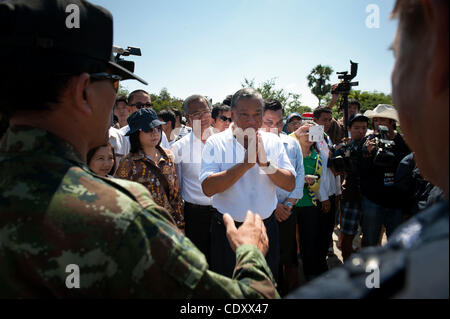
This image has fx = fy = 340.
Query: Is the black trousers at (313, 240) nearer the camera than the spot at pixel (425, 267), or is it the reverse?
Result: the spot at pixel (425, 267)
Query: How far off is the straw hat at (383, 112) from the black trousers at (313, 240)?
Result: 1.3 m
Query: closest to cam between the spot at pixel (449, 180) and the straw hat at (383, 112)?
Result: the spot at pixel (449, 180)
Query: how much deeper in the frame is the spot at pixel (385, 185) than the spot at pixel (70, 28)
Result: 1.6 m
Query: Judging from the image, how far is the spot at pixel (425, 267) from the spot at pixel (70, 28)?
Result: 1.1 m
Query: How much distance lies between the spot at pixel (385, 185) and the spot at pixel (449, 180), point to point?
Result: 2.0 m
